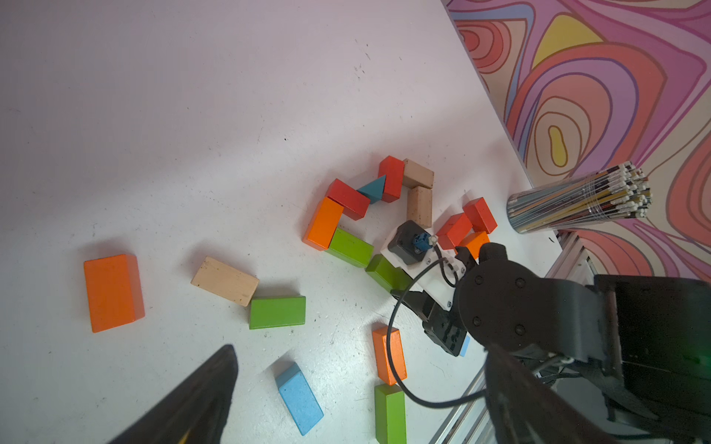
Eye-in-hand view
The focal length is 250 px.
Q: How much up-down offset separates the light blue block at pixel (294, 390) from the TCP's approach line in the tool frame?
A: Down: 19.2 centimetres.
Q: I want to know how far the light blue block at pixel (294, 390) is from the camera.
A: 27.1 centimetres.
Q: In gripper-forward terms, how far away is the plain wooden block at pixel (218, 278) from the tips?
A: 14.2 centimetres.
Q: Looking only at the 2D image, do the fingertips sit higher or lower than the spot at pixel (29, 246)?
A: Lower.
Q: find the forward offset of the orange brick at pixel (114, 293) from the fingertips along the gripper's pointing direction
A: 10.8 centimetres.
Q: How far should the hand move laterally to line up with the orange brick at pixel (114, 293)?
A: Left: 21.8 centimetres.
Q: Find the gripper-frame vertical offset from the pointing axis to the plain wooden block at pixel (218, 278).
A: Down: 8.1 centimetres.
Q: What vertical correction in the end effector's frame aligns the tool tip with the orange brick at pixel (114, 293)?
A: Down: 7.0 centimetres.
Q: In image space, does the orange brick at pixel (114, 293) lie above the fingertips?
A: Yes.
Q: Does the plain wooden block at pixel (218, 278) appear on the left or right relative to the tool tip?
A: Left.
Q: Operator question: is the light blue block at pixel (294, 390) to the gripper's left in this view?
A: Yes.
